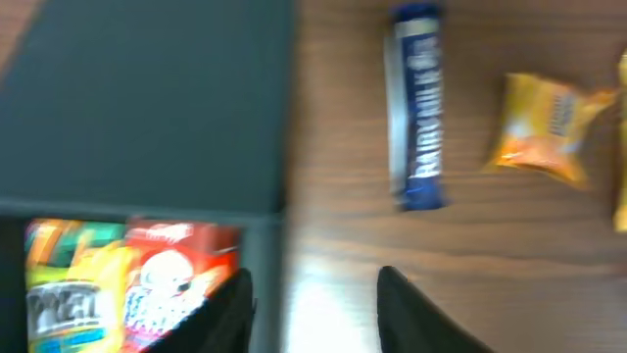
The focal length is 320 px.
Q1. Relative to the photo, should the Hello Panda box @ 183,250 be pushed down or up so it arrives at the yellow snack pack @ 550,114?
A1. up

Q2. Reply with right or left: which side of the yellow snack pack is the Hello Panda box @ 183,250 on in the image?
A2. left

